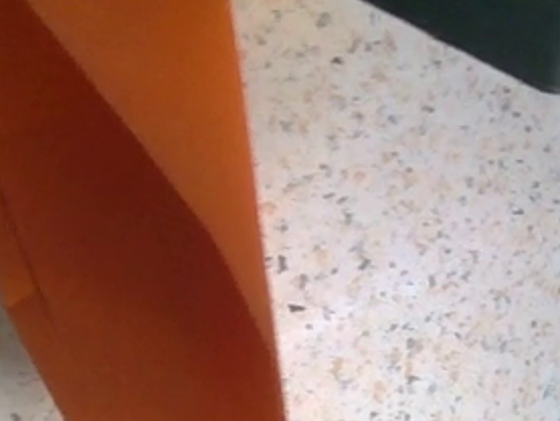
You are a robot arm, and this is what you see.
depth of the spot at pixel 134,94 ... 0.12 meters
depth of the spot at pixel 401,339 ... 0.18 meters
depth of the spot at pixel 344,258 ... 0.16 meters
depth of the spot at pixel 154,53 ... 0.12 meters
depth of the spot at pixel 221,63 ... 0.13 meters
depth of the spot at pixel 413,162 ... 0.18 meters
